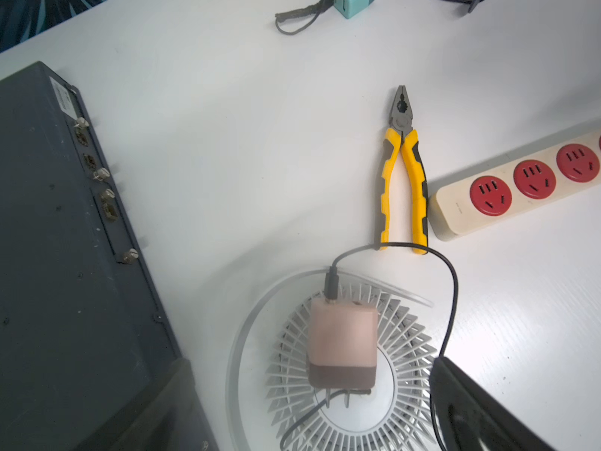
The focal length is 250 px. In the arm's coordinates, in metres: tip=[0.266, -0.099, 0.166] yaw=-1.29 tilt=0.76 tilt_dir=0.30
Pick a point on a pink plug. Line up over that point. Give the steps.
Pink plug: at (340, 335)
Where the gripper would land: (312, 344)
Error right in the image ≈ 0.017 m
Error up in the image ≈ 0.004 m
Image right, in the arm's axes = (cos(yaw), sin(yaw)) = (cos(-1.29), sin(-1.29)) = (0.277, -0.961)
Image up, in the arm's axes = (-sin(yaw), cos(yaw)) = (0.961, 0.277)
Move = error right × image right + error up × image up = 0.017 × (0.277, -0.961) + 0.004 × (0.961, 0.277) = (0.009, -0.015) m
New position = tip + move = (0.266, -0.099) + (0.009, -0.015) = (0.275, -0.114) m
Length of the move = √(0.009² + (-0.015)²) = 0.017 m
Lined up to begin with (within 0.02 m)? 0.017 < 0.02, so yes
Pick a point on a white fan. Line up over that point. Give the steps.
White fan: at (403, 351)
Where the gripper would land: (312, 344)
Error right in the image ≈ 0.064 m
Error up in the image ≈ -0.009 m
Image right, in the arm's axes = (cos(yaw), sin(yaw)) = (cos(-1.29), sin(-1.29)) = (0.277, -0.961)
Image up, in the arm's axes = (-sin(yaw), cos(yaw)) = (0.961, 0.277)
Move = error right × image right + error up × image up = 0.064 × (0.277, -0.961) + (-0.009) × (0.961, 0.277) = (0.009, -0.064) m
New position = tip + move = (0.266, -0.099) + (0.009, -0.064) = (0.275, -0.163) m
Length of the move = √(0.009² + (-0.064)²) = 0.065 m
Lined up to begin with (within 0.02 m)? 0.065 ≥ 0.02, so no
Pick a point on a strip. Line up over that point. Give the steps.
Strip: at (547, 176)
Where the gripper would land: (312, 344)
Error right in the image ≈ 0.221 m
Error up in the image ≈ 0.129 m
Image right, in the arm's axes = (cos(yaw), sin(yaw)) = (cos(-1.29), sin(-1.29)) = (0.277, -0.961)
Image up, in the arm's axes = (-sin(yaw), cos(yaw)) = (0.961, 0.277)
Move = error right × image right + error up × image up = 0.221 × (0.277, -0.961) + 0.129 × (0.961, 0.277) = (0.185, -0.177) m
New position = tip + move = (0.266, -0.099) + (0.185, -0.177) = (0.451, -0.276) m
Length of the move = √(0.185² + (-0.177)²) = 0.256 m
Lined up to begin with (within 0.02 m)? 0.256 ≥ 0.02, so no
